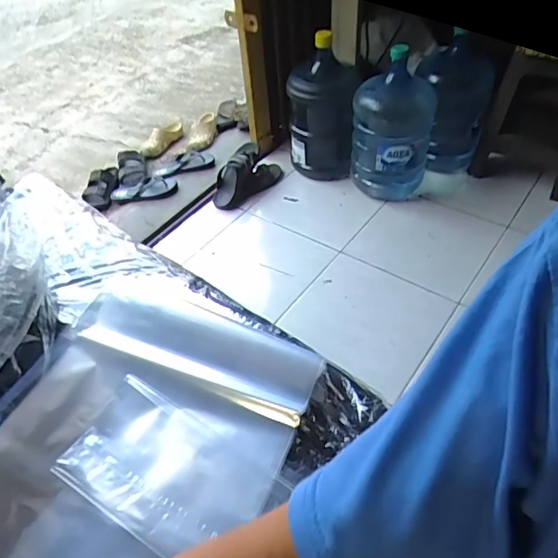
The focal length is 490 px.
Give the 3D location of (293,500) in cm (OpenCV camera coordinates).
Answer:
(0.7, 11.5, 25.3)

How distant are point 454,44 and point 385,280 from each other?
718 millimetres

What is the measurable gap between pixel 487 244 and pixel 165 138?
1457mm

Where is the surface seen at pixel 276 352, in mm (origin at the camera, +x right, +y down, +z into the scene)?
(-3, 87, 578)

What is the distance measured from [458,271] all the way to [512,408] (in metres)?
1.380

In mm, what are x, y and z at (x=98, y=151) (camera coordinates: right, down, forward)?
(-882, -621, 2379)

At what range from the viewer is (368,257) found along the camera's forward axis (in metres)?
1.574

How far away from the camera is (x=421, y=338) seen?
131.6cm

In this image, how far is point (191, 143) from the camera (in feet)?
7.357

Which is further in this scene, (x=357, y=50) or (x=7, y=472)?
(x=357, y=50)

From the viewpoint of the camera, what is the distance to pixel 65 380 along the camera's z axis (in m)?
0.592

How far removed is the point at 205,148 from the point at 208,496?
71.92 inches

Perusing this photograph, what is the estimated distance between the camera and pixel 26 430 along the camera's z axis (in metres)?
0.540

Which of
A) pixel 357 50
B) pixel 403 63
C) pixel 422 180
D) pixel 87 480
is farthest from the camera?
pixel 422 180

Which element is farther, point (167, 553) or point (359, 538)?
point (167, 553)

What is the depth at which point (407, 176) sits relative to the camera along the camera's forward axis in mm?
1656

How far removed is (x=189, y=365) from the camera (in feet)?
1.881

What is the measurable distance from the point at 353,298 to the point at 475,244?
0.441 m

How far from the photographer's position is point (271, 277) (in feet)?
5.130

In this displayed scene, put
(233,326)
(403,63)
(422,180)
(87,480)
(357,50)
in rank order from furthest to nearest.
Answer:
(422,180) > (357,50) > (403,63) > (233,326) > (87,480)

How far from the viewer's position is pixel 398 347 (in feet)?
4.272

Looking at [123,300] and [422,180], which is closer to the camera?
[123,300]

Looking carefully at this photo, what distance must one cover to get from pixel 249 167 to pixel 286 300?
579 millimetres
